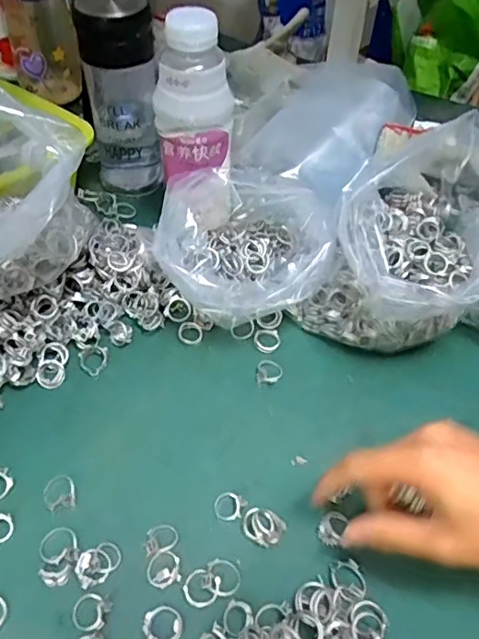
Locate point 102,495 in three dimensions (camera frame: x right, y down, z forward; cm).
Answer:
(-9.1, 11.7, 37.2)

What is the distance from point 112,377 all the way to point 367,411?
0.196 meters

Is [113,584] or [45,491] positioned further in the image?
[45,491]

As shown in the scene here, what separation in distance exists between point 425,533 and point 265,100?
0.560 m

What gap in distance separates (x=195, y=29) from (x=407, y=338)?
28.4cm

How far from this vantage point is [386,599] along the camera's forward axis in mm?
337

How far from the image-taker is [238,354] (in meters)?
0.456

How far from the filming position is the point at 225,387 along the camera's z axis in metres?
0.437

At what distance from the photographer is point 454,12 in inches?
55.88

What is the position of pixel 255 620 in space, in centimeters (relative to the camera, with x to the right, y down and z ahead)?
(0.9, 17.2, 32.3)

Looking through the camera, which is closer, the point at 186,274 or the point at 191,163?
the point at 186,274

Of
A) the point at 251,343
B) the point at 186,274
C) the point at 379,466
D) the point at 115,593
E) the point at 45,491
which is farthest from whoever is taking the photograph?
the point at 251,343

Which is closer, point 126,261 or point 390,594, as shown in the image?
point 390,594

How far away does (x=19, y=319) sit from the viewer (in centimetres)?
43.5

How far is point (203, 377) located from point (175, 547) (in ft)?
0.436

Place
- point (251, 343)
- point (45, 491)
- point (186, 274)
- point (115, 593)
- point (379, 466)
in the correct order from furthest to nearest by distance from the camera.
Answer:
1. point (251, 343)
2. point (186, 274)
3. point (45, 491)
4. point (115, 593)
5. point (379, 466)

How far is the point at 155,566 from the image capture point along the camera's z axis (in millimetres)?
343

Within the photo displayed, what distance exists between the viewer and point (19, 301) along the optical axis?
16.98 inches

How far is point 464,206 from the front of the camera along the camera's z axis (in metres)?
0.596

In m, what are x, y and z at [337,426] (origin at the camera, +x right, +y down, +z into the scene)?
(0.072, 0.078, 0.409)

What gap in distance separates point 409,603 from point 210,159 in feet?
1.220

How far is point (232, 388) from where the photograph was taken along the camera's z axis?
43.6 centimetres

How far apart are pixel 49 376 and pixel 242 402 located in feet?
0.489
